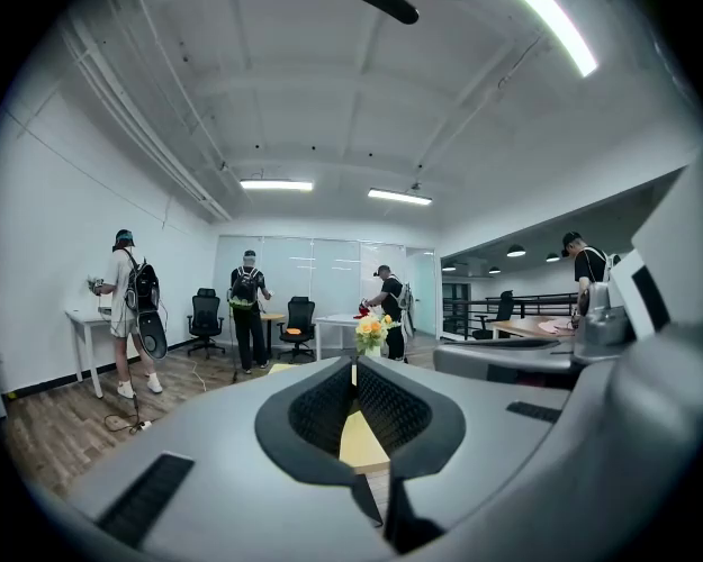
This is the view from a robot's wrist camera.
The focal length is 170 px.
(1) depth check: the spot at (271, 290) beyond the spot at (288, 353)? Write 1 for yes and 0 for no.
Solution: 1
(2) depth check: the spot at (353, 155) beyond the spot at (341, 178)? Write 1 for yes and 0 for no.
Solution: 0
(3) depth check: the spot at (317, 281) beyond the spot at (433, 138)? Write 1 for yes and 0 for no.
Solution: 1
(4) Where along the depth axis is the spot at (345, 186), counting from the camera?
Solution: 12.4 feet.
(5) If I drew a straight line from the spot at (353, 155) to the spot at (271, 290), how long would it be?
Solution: 10.9 feet.
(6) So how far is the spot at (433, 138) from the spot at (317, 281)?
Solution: 12.2 feet.
